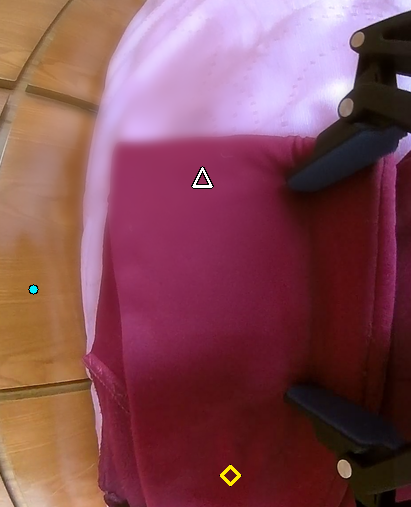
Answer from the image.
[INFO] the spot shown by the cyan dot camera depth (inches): 10
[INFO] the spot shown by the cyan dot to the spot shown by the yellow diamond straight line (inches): 11
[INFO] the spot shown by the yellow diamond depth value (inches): 4
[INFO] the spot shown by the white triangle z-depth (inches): 5
